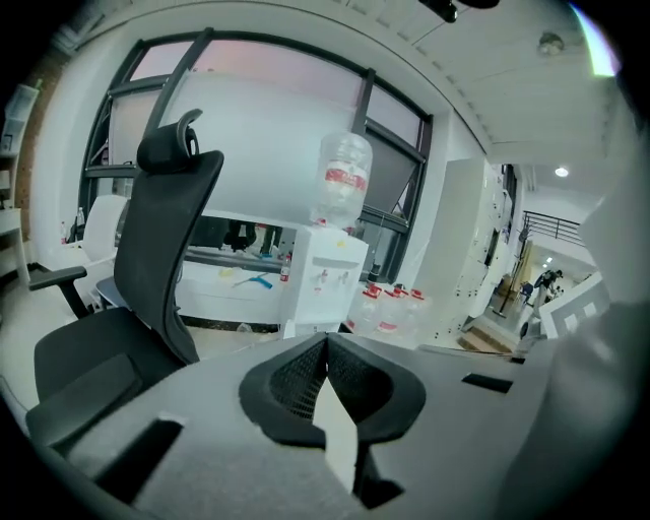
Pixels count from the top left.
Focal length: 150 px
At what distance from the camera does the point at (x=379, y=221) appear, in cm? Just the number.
146.4
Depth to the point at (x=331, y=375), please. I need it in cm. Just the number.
9.5
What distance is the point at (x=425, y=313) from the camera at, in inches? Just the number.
48.9
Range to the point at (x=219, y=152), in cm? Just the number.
26.9
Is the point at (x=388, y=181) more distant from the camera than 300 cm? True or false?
False.
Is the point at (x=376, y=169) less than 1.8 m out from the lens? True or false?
True.
